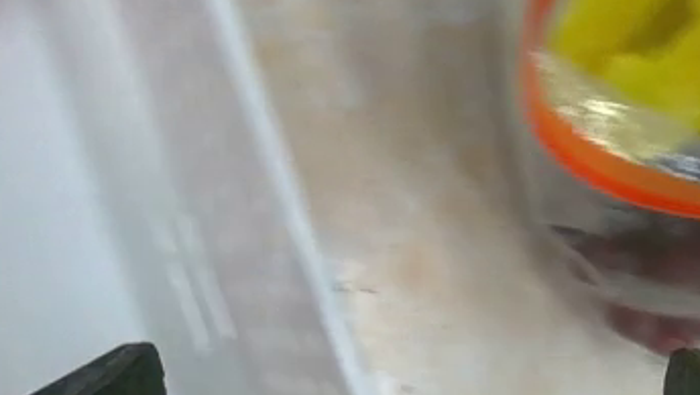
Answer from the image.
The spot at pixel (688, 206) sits 0.221 m from the camera.
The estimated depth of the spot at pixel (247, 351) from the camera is 0.285 m.
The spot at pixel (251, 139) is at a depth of 0.228 m.
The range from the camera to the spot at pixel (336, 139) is 0.320 m.
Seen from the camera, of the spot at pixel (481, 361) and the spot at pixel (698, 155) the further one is the spot at pixel (481, 361).
